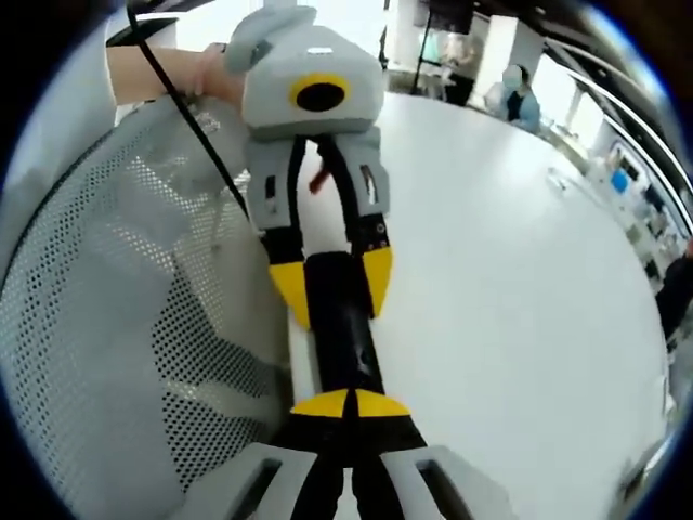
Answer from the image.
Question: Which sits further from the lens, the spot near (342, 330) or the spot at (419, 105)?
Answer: The spot at (419, 105), it's more distant.

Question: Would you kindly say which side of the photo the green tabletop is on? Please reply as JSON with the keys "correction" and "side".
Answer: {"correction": "the tabletop is white, not green", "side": "right"}

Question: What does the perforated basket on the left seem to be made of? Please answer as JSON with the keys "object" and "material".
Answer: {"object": "perforated basket", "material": "seems to be plastic or a plastic-like mesh"}

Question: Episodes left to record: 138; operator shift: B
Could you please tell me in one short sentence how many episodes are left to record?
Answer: There are 138 episodes left to record.

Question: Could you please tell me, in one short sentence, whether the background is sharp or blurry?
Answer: The background looks rather soft and blurry.

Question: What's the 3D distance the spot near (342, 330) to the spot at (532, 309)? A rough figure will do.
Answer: About 19 cm.

